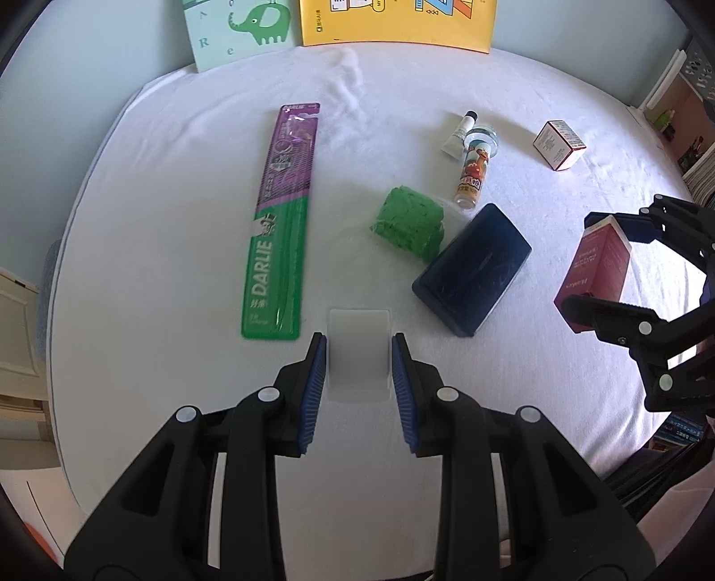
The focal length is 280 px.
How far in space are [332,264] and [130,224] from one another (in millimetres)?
218

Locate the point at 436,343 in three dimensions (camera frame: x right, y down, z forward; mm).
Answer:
(53, 42, 179)

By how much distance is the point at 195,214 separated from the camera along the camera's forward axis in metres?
0.21

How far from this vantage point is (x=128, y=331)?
0.17 meters

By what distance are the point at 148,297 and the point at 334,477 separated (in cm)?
20.2

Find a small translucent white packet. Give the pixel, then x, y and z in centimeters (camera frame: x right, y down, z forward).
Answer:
(358, 347), at (0.0, 3.0, 12.5)

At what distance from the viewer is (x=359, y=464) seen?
0.15m

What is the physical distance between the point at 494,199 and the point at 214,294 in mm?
245

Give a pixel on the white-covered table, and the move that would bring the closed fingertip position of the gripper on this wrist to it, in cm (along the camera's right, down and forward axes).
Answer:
(179, 224), offset (-15.9, -8.5, 7.4)

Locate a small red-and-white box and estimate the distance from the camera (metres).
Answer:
(559, 145), 0.212 metres

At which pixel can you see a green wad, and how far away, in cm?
[409, 221], 18.8 cm

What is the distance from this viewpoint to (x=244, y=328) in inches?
6.97

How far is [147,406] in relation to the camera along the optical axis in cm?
15.5

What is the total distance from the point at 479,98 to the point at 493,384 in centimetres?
32.8

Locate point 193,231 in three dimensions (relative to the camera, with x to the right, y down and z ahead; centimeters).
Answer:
(-14.0, -4.2, 20.2)

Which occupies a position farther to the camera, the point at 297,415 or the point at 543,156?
the point at 543,156

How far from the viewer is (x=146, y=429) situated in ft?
0.49

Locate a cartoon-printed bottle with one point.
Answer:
(474,172)

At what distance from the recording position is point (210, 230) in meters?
0.20

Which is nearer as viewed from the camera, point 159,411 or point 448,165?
point 159,411

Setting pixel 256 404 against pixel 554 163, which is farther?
pixel 554 163

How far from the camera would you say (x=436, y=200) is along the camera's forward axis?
0.701ft

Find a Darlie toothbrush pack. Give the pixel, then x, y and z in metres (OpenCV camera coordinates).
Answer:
(279,224), at (-0.060, -0.043, 0.201)
